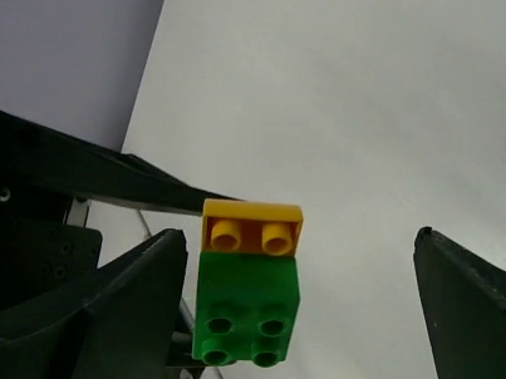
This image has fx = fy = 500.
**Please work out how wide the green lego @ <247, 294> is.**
Around 1.2 in across.

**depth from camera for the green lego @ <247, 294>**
Maybe 6.0 in.

